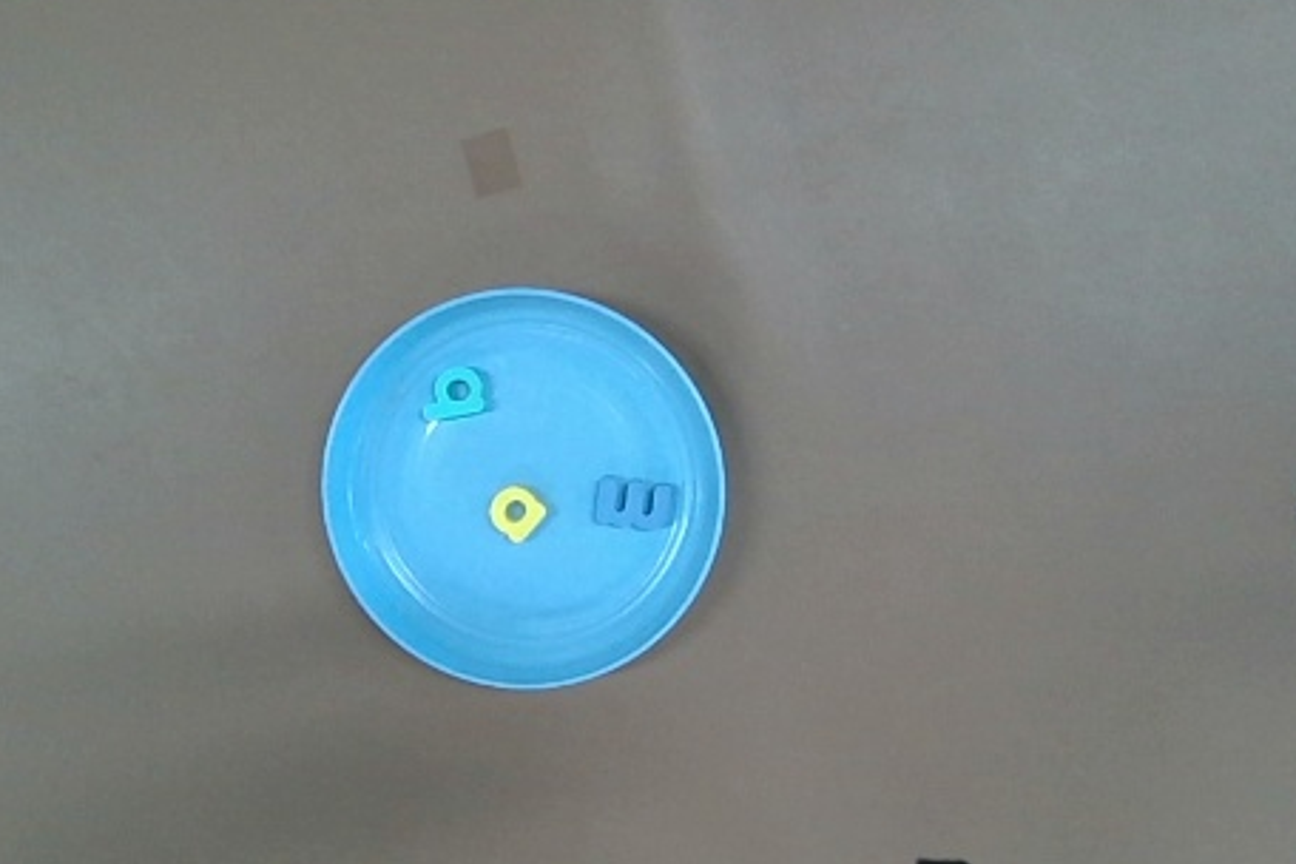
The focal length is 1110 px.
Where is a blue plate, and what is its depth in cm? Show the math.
Position in the image: (524, 456)
Edges: (381, 346), (666, 631)
Span in the image = √((666 − 381)² + (631 − 346)²) = 403 px
Real span ≈ 19.8 cm
Depth = focal length × real span ÷ span in the image = 1110 × 19.8 ÷ 403 = 54.5 cm
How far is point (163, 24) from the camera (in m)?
0.541
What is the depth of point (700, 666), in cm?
57.2
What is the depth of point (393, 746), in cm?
57.9
